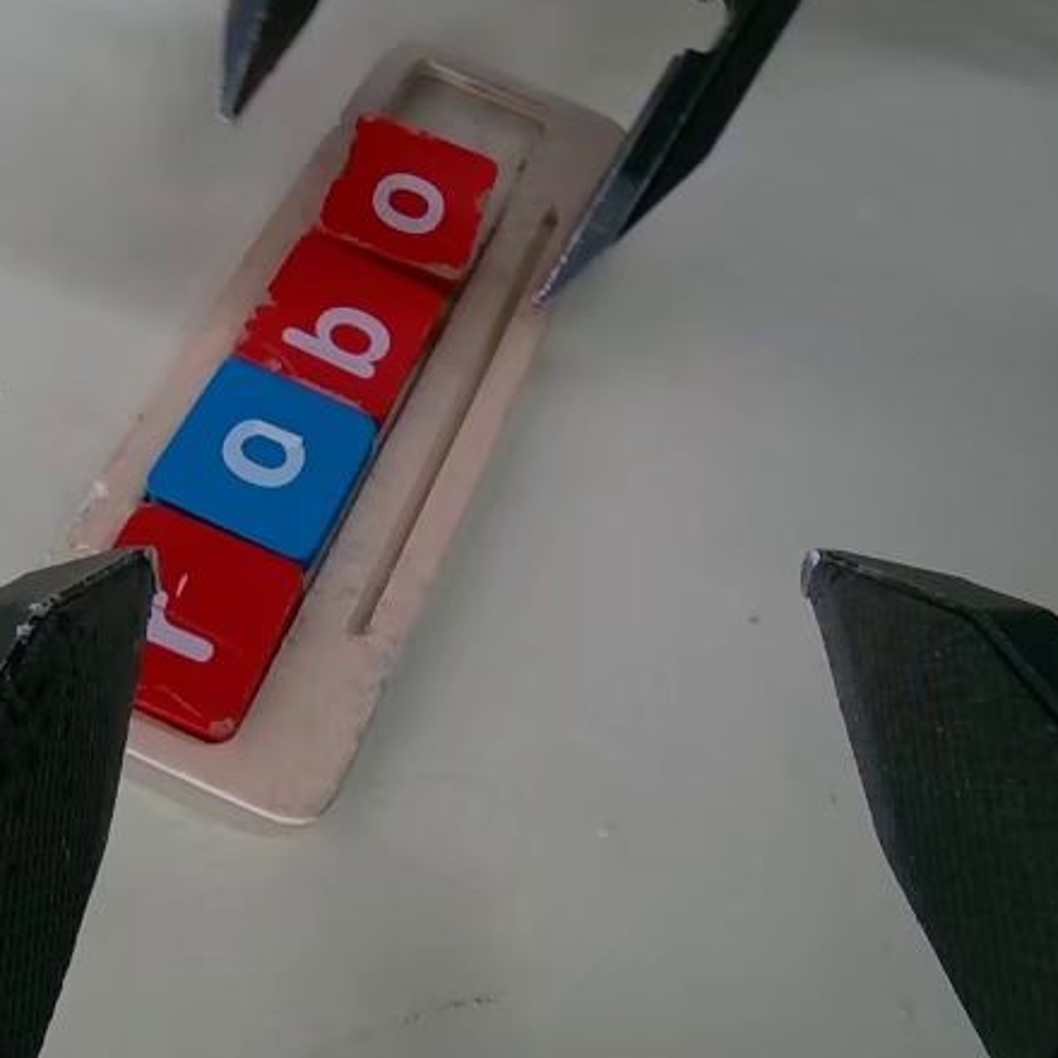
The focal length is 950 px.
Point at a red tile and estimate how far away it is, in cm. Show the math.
Location: (229, 595)
Opposite edges: (146, 712), (223, 536)
Span in the image = sqrt((223 - 146)^2 + (712 - 536)^2) = 192 px
Actual span ≈ 3.1 cm
Depth = focal length * actual span / span in the image = 950 * 3.1 / 192 = 15.3 cm
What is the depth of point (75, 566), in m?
0.092
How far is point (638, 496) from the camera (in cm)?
18.2
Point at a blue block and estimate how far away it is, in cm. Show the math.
Location: (265, 455)
Opposite edges: (183, 422), (350, 496)
Span in the image = sqrt((350 - 183)^2 + (496 - 422)^2) = 183 px
Actual span ≈ 3.2 cm
Depth = focal length * actual span / span in the image = 950 * 3.2 / 183 = 16.6 cm
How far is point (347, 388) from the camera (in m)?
0.173
